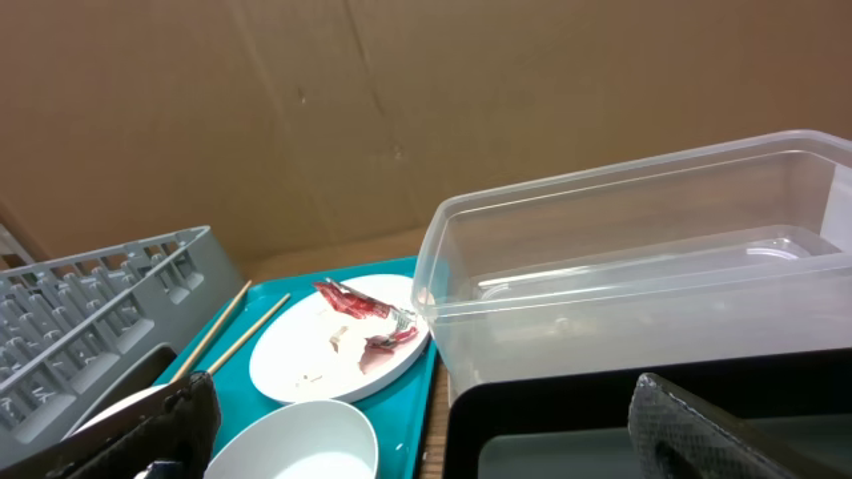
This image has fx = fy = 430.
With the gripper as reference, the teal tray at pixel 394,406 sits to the left.
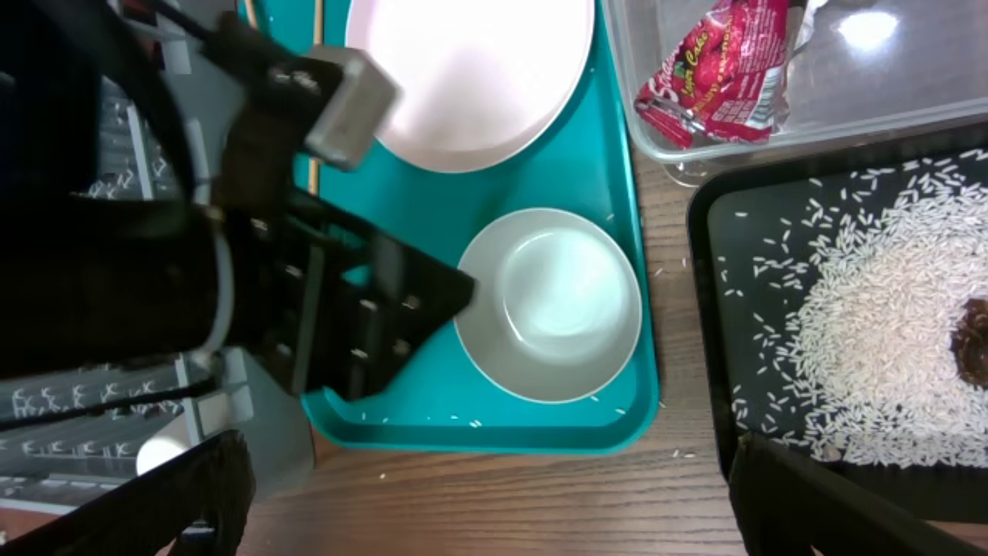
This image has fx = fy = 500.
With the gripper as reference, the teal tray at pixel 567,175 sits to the right.
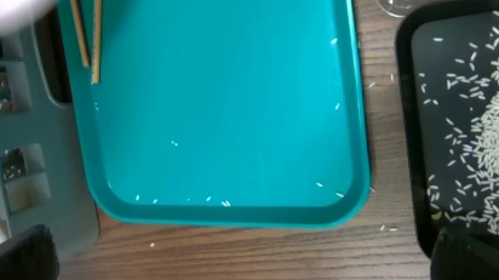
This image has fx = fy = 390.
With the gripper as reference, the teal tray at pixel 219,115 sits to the left.
